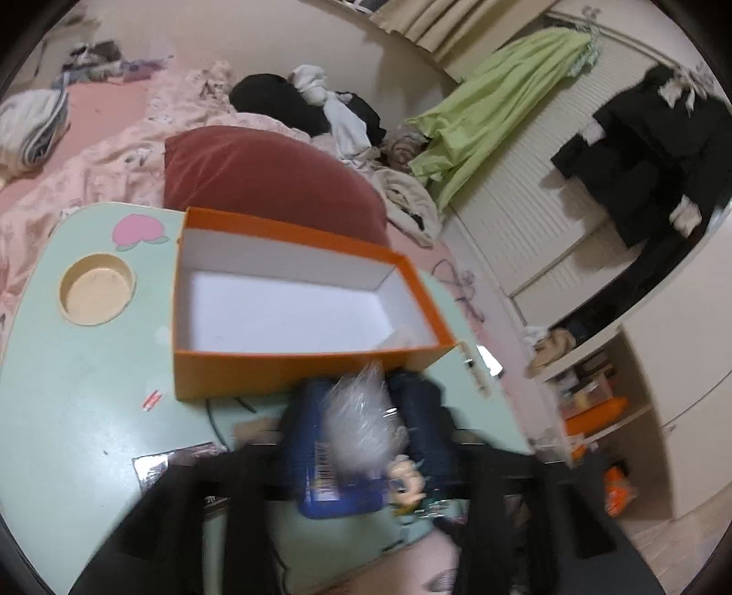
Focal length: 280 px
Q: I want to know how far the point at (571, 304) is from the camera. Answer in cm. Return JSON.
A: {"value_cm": 70.2}
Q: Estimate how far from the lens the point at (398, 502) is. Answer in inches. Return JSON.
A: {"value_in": 6.7}
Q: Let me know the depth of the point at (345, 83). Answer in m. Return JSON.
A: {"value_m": 0.962}
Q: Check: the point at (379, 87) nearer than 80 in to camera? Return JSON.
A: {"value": true}
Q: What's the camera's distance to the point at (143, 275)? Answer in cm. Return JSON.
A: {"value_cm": 18.2}
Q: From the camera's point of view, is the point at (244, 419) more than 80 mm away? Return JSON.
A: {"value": true}
